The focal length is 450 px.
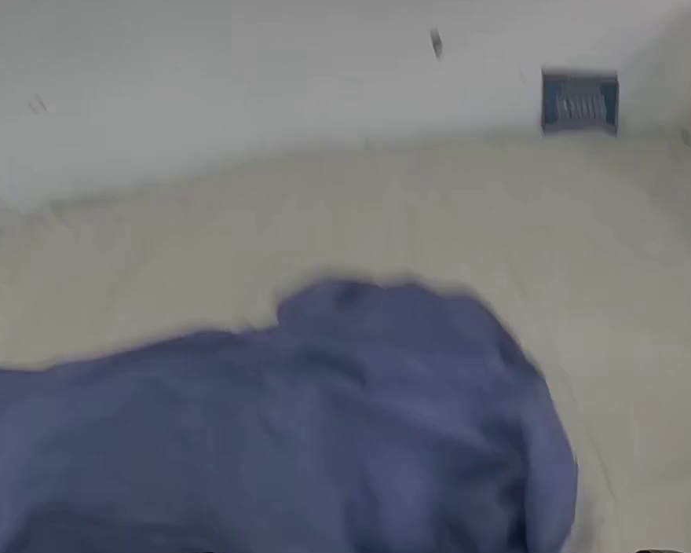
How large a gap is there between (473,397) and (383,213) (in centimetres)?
32.2

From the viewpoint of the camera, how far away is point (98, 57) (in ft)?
2.95

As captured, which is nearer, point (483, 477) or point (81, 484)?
point (483, 477)

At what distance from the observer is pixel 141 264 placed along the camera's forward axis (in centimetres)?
55.4

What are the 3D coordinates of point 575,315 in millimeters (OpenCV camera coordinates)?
(185, 28, 326)

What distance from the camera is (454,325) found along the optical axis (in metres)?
0.32

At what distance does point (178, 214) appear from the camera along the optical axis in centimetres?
69.0

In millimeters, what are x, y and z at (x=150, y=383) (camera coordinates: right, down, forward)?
(-162, 81, 340)

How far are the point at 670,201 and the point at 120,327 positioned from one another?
2.197 feet

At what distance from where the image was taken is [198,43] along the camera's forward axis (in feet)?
2.89

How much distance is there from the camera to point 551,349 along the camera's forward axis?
0.30 meters

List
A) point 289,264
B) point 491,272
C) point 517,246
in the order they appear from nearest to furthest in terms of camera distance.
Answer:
point 491,272, point 517,246, point 289,264

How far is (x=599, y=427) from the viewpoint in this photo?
236mm

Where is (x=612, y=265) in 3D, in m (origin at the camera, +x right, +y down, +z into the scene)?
(0.253, -0.019, 0.376)

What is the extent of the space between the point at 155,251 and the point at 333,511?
46.5cm

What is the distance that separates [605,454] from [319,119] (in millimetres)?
887

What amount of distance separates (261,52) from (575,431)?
926mm

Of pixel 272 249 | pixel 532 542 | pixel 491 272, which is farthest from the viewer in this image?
pixel 272 249

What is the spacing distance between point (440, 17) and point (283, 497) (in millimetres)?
902

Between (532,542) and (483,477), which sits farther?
(483,477)

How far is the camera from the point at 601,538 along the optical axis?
0.18 metres

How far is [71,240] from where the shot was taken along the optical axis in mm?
721
